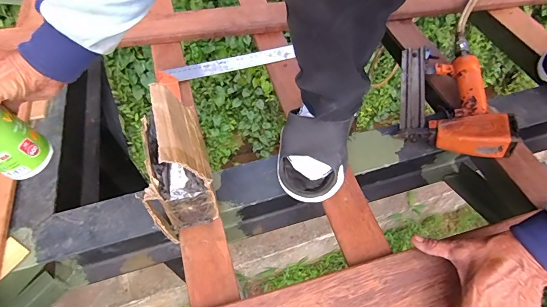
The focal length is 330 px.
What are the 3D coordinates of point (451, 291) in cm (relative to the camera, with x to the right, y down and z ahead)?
(21.8, 16.9, 39.9)

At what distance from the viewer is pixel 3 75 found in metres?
0.325

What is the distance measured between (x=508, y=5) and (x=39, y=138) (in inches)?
37.30

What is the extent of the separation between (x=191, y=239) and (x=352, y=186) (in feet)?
0.843

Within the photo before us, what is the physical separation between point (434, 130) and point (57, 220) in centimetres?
61.9

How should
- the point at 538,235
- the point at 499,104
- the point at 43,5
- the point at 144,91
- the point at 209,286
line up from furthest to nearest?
the point at 144,91 > the point at 499,104 > the point at 209,286 > the point at 538,235 > the point at 43,5

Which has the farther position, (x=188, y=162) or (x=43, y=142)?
(x=43, y=142)

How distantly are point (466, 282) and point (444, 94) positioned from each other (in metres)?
0.387

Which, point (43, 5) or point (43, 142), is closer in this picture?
point (43, 5)

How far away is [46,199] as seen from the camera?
0.536 metres

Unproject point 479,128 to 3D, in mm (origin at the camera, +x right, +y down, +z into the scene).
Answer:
(319, -38, 505)

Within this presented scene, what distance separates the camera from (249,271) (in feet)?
8.290

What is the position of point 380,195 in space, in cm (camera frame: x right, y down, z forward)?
(22.2, 8.7, 67.8)

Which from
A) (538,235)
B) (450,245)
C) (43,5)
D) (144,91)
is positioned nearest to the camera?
(43,5)

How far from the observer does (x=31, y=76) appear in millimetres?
339

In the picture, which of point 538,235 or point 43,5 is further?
point 538,235

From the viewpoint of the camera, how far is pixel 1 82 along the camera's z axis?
1.065 ft

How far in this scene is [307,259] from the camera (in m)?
2.774

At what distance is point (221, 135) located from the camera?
274.0 cm

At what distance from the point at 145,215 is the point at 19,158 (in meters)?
0.183

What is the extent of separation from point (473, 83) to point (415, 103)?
0.097 metres

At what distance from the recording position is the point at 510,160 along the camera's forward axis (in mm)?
531

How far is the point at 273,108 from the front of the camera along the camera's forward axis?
2958 millimetres
